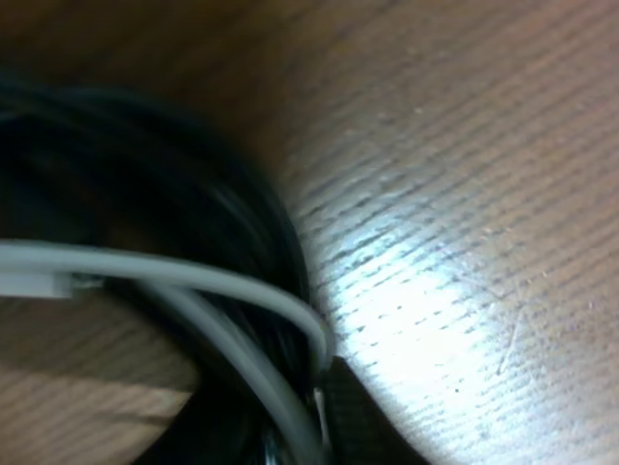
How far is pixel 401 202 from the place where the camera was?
0.274 ft

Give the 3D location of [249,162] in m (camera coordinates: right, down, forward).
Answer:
(-0.011, -0.012, 0.074)

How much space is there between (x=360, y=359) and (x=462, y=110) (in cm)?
5.8

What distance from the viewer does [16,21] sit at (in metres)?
0.060

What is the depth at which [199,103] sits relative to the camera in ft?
0.228

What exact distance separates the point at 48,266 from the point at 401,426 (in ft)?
0.302

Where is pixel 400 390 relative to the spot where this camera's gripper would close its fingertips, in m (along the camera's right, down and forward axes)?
(0.030, 0.005, 0.010)

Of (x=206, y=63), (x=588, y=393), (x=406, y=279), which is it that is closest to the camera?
(x=206, y=63)

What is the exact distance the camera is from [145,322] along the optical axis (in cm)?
8.4

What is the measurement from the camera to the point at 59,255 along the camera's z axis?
0.063m

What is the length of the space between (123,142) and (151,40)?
1.7 centimetres

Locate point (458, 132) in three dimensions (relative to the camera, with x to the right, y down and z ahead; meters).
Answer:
(0.027, -0.019, 0.079)

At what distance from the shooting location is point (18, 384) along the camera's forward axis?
8.6cm

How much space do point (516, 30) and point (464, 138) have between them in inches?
0.76

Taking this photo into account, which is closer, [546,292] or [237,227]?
[237,227]

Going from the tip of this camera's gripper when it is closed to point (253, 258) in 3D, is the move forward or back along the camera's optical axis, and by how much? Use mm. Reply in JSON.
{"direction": "back", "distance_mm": 17}

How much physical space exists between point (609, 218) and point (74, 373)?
120 millimetres

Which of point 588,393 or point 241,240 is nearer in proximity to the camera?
point 241,240

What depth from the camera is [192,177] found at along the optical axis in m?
0.071

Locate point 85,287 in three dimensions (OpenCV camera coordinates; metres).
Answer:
(-0.041, 0.010, 0.075)

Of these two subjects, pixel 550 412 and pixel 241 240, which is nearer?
pixel 241 240

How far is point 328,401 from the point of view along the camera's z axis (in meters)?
0.075

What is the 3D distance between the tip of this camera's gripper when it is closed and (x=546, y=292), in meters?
0.065

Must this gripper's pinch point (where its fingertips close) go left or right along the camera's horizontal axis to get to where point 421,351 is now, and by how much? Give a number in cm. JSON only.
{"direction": "right", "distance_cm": 3.3}

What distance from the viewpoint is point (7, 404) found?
0.289ft

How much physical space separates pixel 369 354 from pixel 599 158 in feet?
0.205

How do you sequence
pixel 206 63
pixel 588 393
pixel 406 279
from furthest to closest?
pixel 588 393 → pixel 406 279 → pixel 206 63
